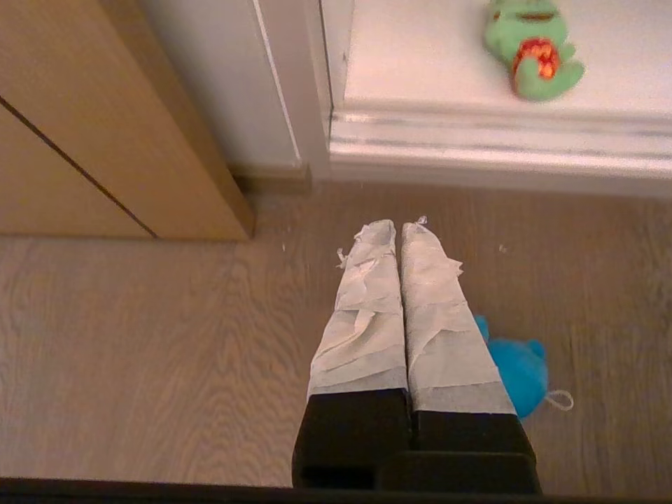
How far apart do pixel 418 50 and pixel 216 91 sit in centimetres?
37.0

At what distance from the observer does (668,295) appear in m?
0.667

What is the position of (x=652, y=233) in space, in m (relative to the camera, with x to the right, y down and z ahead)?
(0.503, -0.030, 0.703)

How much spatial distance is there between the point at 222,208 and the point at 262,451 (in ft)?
1.111

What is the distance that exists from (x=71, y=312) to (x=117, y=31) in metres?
0.521

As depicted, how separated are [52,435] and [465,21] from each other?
919 millimetres

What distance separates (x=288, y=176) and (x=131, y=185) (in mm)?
240

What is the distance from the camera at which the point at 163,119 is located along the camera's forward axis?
0.436 metres

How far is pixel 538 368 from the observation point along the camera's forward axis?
22.46 inches

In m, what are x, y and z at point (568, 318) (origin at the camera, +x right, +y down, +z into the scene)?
(0.347, 0.100, 0.665)

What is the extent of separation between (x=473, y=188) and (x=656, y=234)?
0.969 ft

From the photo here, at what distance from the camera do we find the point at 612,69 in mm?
719

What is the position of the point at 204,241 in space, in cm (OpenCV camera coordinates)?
(-21.2, -1.8, 74.5)

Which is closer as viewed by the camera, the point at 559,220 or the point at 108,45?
the point at 108,45

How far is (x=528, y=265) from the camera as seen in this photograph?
2.291 feet

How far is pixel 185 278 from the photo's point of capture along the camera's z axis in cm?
72.6

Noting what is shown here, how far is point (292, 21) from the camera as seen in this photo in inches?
19.09

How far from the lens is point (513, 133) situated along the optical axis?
2.307ft

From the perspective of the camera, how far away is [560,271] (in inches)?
27.21

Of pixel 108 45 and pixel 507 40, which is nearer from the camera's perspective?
pixel 108 45

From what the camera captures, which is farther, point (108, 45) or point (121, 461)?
point (121, 461)
